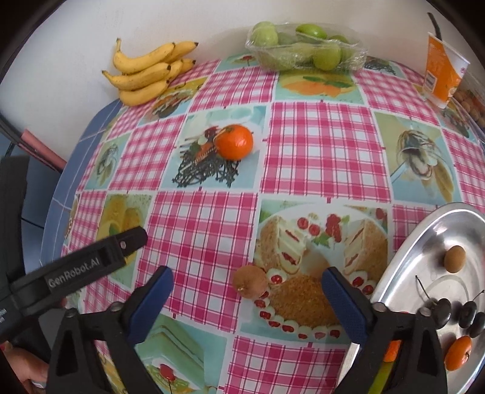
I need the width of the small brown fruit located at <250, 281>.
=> About 24 mm, judging by the image.
